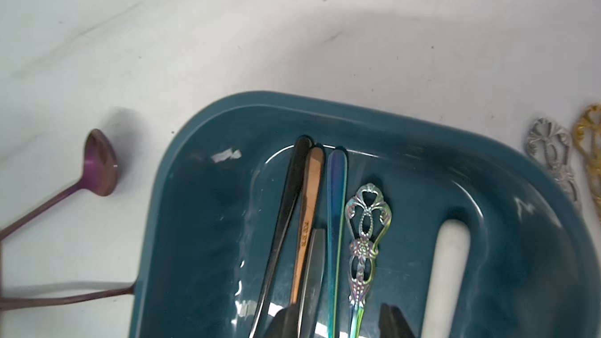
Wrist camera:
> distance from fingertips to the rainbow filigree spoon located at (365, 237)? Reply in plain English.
The distance from the fingertips to the rainbow filigree spoon located at (365, 237) is 0.072 m.
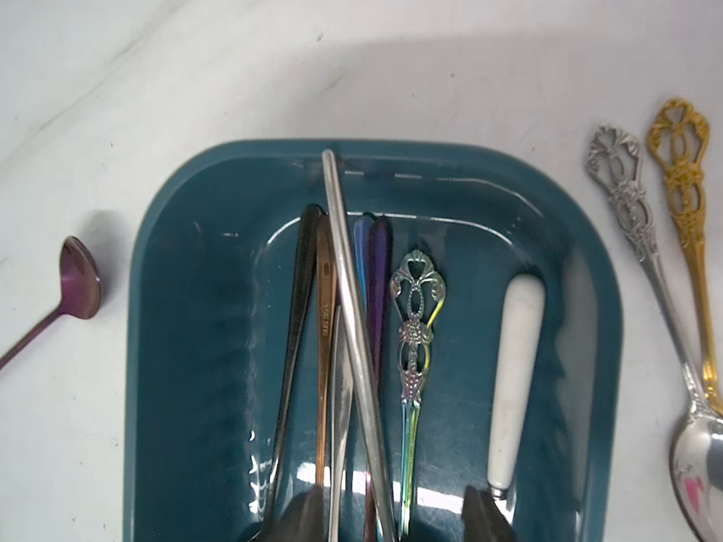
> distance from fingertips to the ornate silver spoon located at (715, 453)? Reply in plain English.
The distance from the fingertips to the ornate silver spoon located at (715, 453) is 0.134 m.
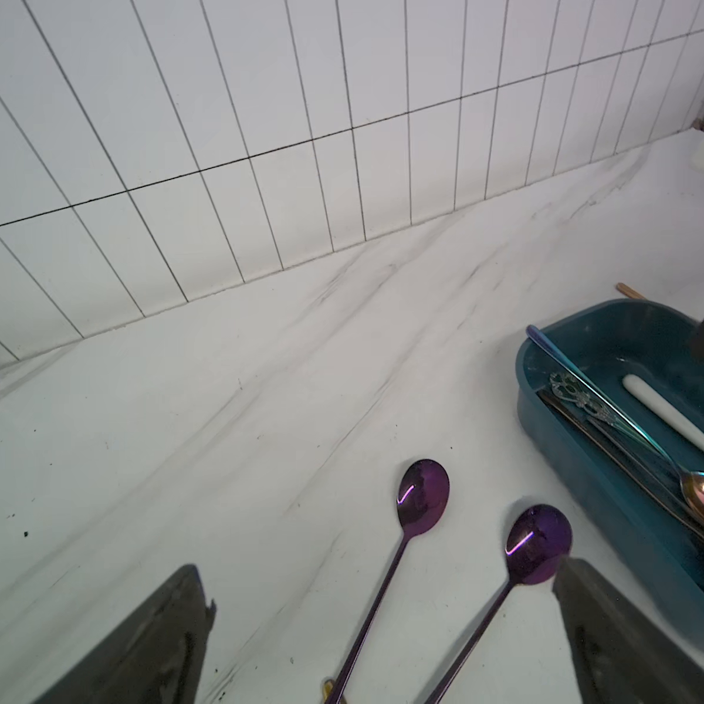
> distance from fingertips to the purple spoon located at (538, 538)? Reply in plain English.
The distance from the fingertips to the purple spoon located at (538, 538) is 0.221 m.
